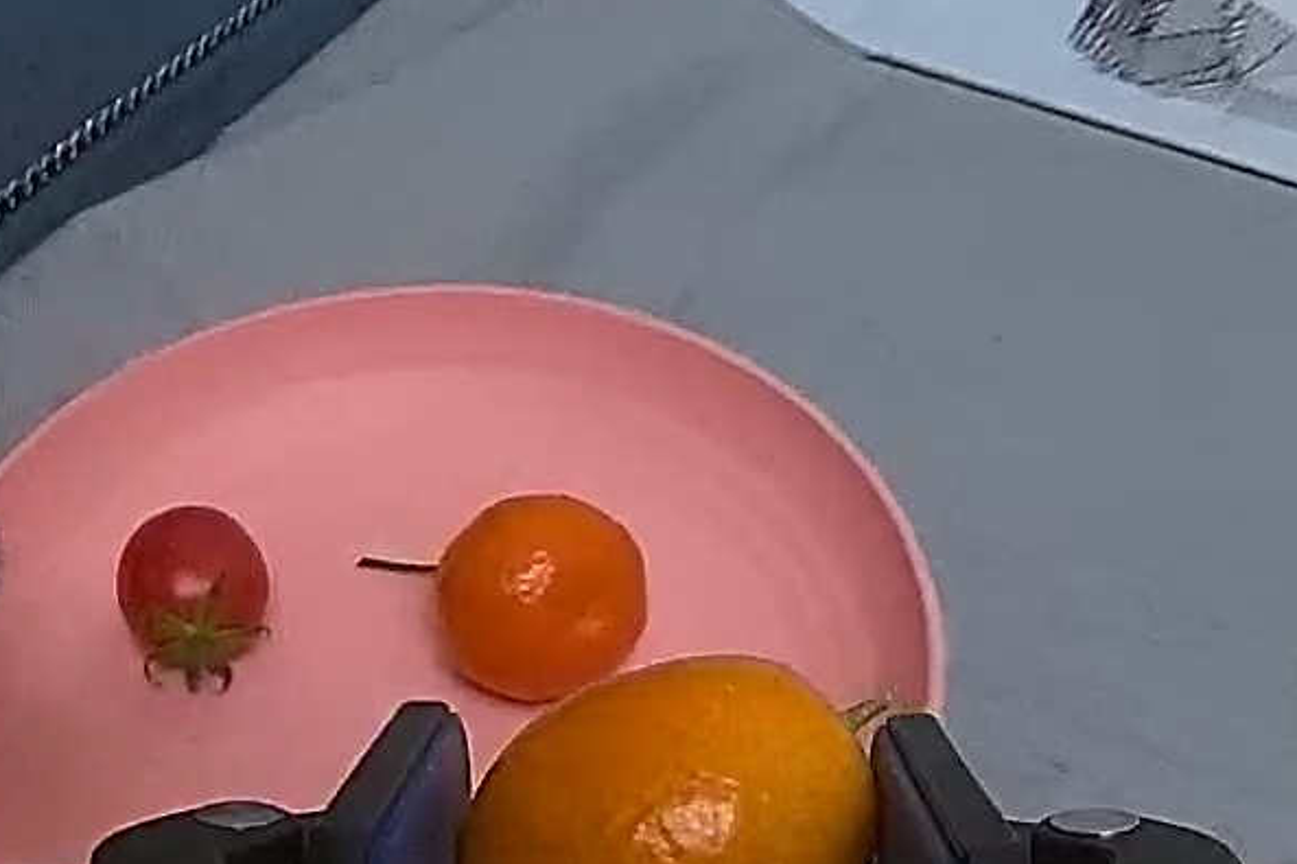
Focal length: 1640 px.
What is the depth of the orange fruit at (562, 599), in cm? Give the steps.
Actual span ≈ 3.9 cm
Endpoints: (438, 599), (646, 599)
Apparent span = 646 − 438 = 208 px
Distance from the camera = focal length × actual span ÷ apparent span = 1640 × 3.9 ÷ 208 = 30.8 cm
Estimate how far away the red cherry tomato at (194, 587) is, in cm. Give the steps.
Actual span ≈ 3.7 cm
Endpoints: (194, 506), (194, 690)
Apparent span = 690 − 506 = 184 px
Distance from the camera = focal length × actual span ÷ apparent span = 1640 × 3.7 ÷ 184 = 33.0 cm
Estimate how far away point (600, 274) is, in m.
0.417
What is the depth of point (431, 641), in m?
0.322
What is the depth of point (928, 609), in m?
0.300
